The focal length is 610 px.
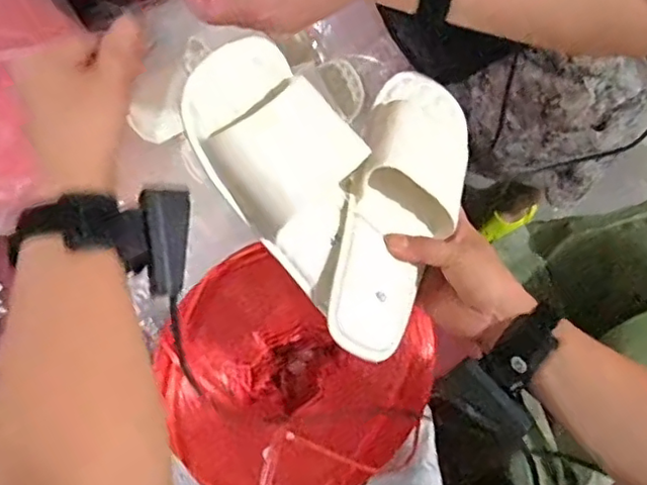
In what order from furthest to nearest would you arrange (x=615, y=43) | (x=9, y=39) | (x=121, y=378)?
(x=9, y=39) → (x=615, y=43) → (x=121, y=378)

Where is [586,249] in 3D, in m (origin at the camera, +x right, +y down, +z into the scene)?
(0.414, 0.011, 0.914)

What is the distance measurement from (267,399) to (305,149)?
0.30m

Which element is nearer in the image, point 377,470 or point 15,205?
point 377,470

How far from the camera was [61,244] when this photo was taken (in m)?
0.34

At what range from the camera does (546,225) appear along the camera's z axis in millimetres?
935

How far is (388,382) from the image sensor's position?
2.044 ft

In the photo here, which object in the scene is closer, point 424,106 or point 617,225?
point 424,106

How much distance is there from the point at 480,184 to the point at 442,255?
2.899ft

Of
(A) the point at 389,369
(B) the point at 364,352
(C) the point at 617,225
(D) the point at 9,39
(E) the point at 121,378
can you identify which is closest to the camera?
(E) the point at 121,378

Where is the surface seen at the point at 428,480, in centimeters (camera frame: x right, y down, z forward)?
(12.5, 27.7, 71.3)

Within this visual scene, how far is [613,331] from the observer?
0.93 m

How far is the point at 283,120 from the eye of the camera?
45.1 cm

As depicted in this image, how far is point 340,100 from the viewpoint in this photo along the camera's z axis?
75.1 cm

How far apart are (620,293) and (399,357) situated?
1.586 ft

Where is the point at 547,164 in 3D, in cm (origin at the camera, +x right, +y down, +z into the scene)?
(27.7, -9.7, 72.1)

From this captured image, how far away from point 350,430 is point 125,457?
0.35 meters

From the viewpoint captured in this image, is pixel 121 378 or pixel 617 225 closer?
pixel 121 378

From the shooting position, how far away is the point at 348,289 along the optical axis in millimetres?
465

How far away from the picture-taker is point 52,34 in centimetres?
75.0

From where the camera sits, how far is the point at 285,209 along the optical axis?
461 mm

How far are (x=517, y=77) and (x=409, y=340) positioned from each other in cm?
28.7

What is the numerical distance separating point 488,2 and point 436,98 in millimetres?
113
